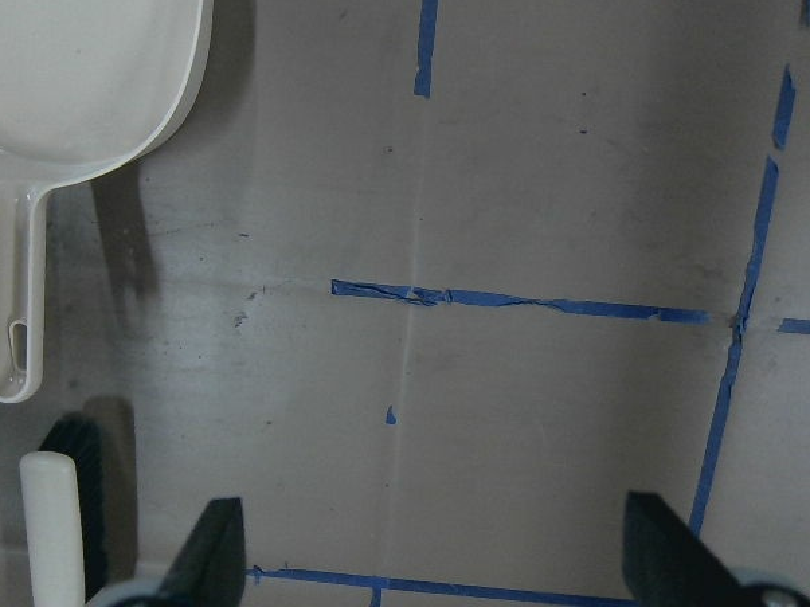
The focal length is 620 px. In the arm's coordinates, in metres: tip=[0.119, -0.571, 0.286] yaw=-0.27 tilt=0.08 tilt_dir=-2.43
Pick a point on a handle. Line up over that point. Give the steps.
Handle: at (15, 247)
Going straight down, the gripper lands at: (420, 301)
Error right in the picture ~ -0.241 m
Error up in the picture ~ 0.050 m
Picture right, in the arm's axes = (cos(yaw), sin(yaw)) = (cos(-0.27), sin(-0.27)) = (0.964, -0.267)
Picture up, in the arm's axes = (-sin(yaw), cos(yaw)) = (0.267, 0.964)
Move = error right * picture right + error up * picture up = -0.241 * (0.964, -0.267) + 0.050 * (0.267, 0.964) = (-0.219, 0.113) m
New position = tip + move = (0.119, -0.571) + (-0.219, 0.113) = (-0.100, -0.458) m
Length of the move = sqrt((-0.219)**2 + 0.113**2) = 0.246 m
Already lined up (within 0.02 m)? 0.246 >= 0.02, so no
